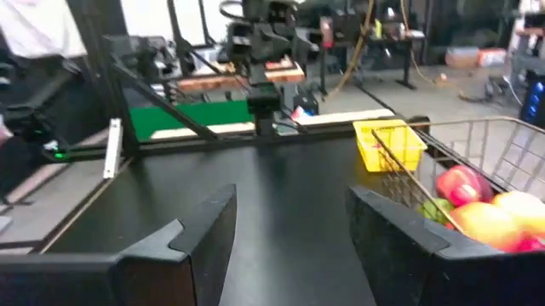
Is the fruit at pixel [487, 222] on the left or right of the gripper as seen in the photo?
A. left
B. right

B

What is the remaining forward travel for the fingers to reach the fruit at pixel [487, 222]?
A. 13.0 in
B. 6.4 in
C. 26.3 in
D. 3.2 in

B

